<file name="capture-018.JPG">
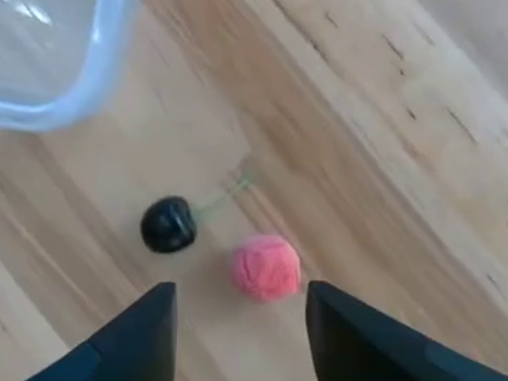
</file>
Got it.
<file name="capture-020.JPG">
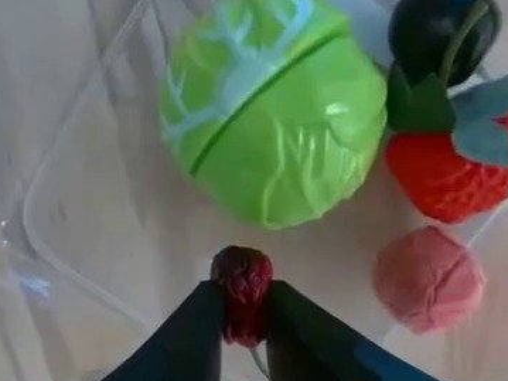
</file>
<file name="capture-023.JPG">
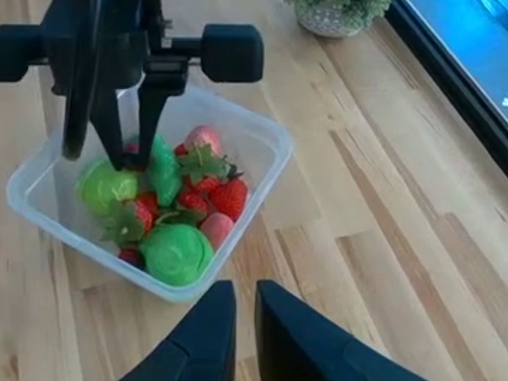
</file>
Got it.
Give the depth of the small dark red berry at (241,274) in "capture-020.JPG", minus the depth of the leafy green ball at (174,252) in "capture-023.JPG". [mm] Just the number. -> -238
